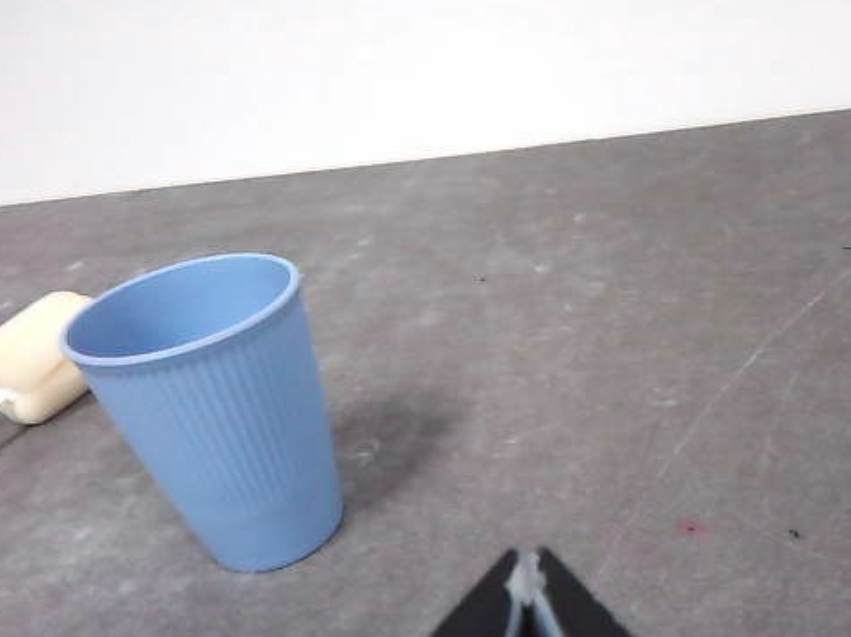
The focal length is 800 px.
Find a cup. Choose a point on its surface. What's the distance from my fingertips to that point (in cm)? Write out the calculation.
Where the fingertips would meet: pixel (528, 568), depth ~ 13.4 cm
Cup: pixel (214, 408), depth ~ 26.7 cm
Ahead = object depth - fingertip depth = 26.7 - 13.4 = 13.3 cm
Right of the fingertips ~ -10.4 cm
Down from the fingertips ~ -2.8 cm
Total distance = sqrt(ahead**2 + right**2 + down**2) = sqrt(13.3**2 + (-10.4)**2 + (-2.8)**2) = 17.1 cm
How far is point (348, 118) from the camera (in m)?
0.756
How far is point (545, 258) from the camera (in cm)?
52.7
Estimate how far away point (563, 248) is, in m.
0.540
